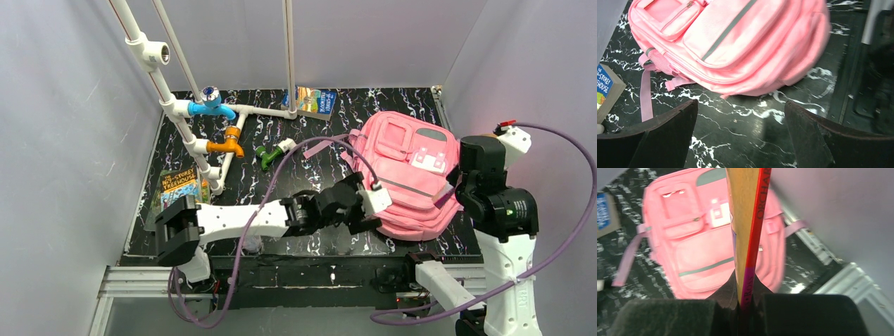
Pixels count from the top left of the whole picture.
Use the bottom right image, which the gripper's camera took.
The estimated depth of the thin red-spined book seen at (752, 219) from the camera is 60 millimeters.
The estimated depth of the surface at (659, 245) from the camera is 418 millimeters.
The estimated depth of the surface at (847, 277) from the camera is 430 millimeters.
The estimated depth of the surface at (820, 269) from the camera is 442 millimeters.
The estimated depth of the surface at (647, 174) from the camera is 554 millimeters.
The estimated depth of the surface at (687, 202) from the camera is 437 millimeters.
